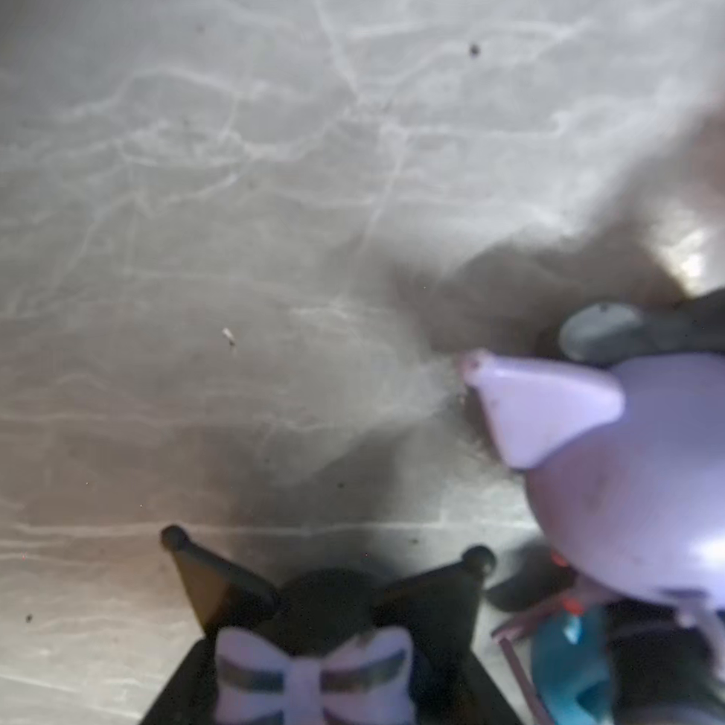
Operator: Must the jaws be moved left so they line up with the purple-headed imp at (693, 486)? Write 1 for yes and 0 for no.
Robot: 0
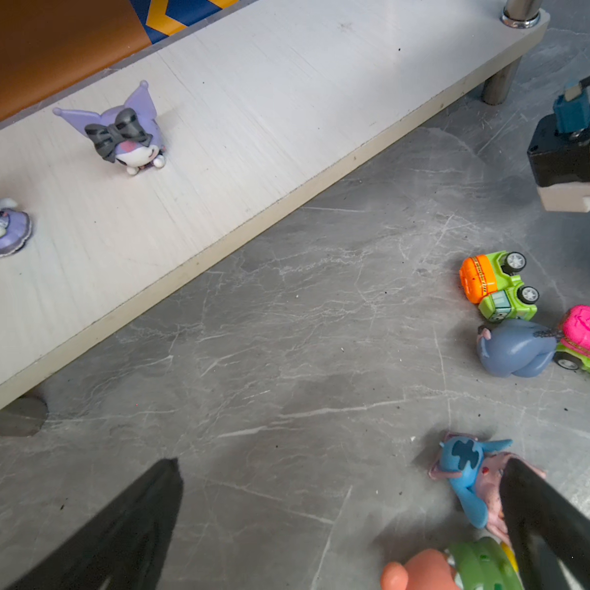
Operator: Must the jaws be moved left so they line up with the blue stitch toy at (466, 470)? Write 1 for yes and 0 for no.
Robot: 0
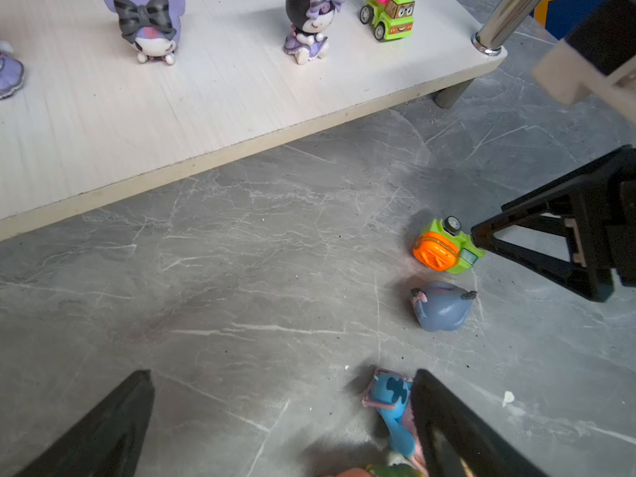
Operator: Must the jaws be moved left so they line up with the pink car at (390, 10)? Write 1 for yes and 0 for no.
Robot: 0
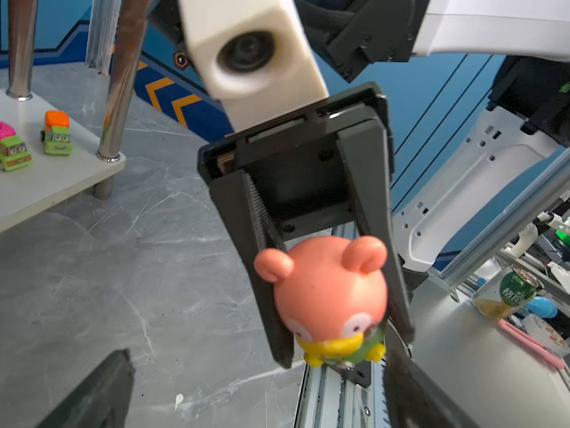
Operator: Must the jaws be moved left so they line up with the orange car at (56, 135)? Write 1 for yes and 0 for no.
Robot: 1
